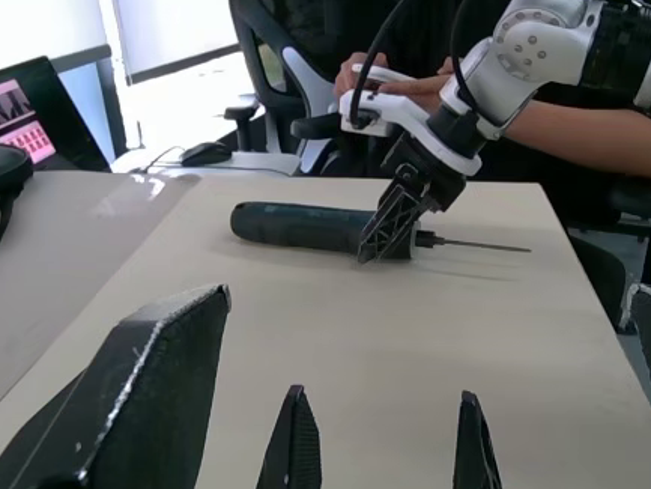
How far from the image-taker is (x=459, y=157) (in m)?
0.45

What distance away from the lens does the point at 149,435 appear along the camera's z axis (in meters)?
0.07

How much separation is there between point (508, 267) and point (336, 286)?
14.8cm

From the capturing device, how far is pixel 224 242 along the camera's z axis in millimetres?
557

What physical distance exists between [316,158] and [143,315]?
106.6 centimetres

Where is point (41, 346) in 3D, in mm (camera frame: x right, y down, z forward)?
(-197, 71, 430)

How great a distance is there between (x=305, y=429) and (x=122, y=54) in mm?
1484

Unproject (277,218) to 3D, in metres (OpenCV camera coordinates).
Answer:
(-0.042, -0.023, 0.535)

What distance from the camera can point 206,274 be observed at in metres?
0.51

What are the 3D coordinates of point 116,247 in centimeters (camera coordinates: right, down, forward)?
(-19.0, 0.3, 56.5)

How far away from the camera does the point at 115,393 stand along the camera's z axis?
0.07 meters

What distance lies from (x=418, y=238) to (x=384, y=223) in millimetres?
45

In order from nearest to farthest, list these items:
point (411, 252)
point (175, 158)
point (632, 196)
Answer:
point (411, 252) < point (632, 196) < point (175, 158)

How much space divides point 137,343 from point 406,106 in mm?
418

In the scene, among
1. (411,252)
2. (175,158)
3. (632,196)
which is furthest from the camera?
(175,158)

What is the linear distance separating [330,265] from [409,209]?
0.272 feet

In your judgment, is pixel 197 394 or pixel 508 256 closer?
pixel 197 394

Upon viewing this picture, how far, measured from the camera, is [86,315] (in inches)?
18.23

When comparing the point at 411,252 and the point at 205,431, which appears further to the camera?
the point at 411,252

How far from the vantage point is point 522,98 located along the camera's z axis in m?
0.42

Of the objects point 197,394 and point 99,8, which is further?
point 99,8

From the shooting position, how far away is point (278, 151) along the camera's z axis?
163.1 centimetres

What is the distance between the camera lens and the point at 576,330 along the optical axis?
1.336 ft
